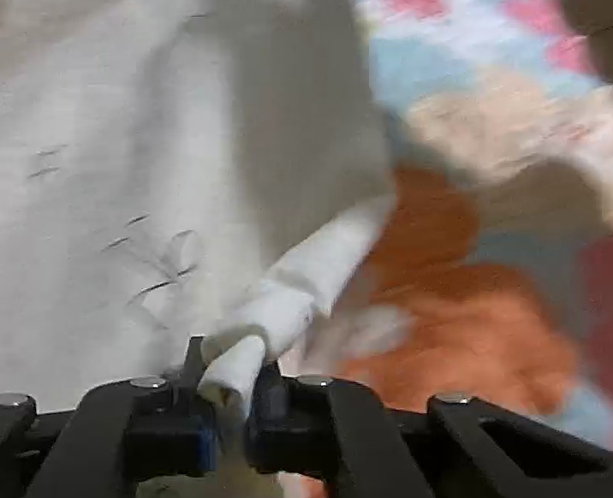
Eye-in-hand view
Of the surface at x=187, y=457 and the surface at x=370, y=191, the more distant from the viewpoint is the surface at x=370, y=191.
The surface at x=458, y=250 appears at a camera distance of twenty-four centimetres.
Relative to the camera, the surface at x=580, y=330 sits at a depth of twenty-two centimetres.
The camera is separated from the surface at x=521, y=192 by twenty-seven centimetres.
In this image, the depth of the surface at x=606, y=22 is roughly nineteen centimetres.
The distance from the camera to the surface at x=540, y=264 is twenty-four centimetres.
